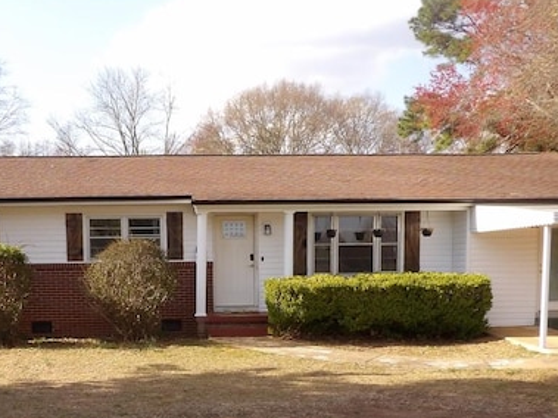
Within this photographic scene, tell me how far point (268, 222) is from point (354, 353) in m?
3.21

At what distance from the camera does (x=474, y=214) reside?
11.0 m

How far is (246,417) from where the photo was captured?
222 inches

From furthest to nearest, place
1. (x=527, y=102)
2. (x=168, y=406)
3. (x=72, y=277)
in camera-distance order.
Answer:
(x=527, y=102), (x=72, y=277), (x=168, y=406)

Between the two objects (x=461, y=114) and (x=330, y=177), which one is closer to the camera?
(x=330, y=177)

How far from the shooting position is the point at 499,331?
1091 centimetres

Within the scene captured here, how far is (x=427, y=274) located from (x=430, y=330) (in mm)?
1003

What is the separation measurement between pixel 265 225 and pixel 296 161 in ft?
9.73

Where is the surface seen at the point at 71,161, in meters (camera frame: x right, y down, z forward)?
(-4.88, -1.12, 12.89)

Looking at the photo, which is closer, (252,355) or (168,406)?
(168,406)

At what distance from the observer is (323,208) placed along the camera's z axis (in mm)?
10821

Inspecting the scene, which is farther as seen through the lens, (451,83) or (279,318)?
(451,83)

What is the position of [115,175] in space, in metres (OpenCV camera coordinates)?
(-3.48, -0.70, 11.74)

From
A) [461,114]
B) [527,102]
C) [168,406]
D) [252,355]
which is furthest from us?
[461,114]

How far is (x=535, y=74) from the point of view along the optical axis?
55.2 feet

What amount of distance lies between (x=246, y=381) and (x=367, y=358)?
244 cm

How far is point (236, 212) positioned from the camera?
11039mm

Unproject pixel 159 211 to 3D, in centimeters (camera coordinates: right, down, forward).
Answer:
(-234, 4, 1089)

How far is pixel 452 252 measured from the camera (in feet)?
38.2

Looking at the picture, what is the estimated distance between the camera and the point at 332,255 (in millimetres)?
11369

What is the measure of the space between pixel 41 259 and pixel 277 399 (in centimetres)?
630

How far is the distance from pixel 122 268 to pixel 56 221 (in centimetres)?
211

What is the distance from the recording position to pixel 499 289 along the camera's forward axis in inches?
448
